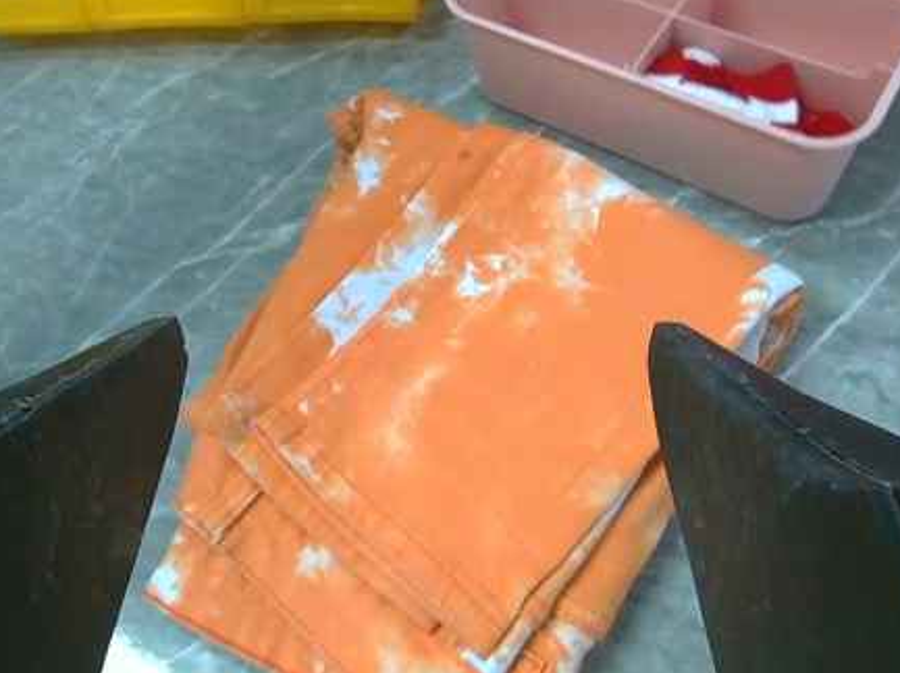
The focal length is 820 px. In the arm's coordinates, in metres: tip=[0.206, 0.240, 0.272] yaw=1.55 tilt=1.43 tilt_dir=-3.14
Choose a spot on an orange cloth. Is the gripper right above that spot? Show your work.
Orange cloth: at (420, 499)
Where the gripper would land: (538, 567)
Gap right in the picture ≈ -0.052 m
Gap up in the picture ≈ 0.032 m
Picture right, in the arm's axes = (cos(yaw), sin(yaw)) = (cos(1.55), sin(1.55)) = (0.021, 1.000)
Picture up, in the arm's axes = (-sin(yaw), cos(yaw)) = (-1.000, 0.021)
Move = gap right * picture right + gap up * picture up = -0.052 * (0.021, 1.000) + 0.032 * (-1.000, 0.021) = (-0.033, -0.051) m
Target = tip + move = (0.206, 0.240) + (-0.033, -0.051) = (0.173, 0.189) m
Length of the move = sqrt((-0.033)^2 + (-0.051)^2) = 0.061 m
Lined up (within 0.02 m)? 0.061 >= 0.02, so no
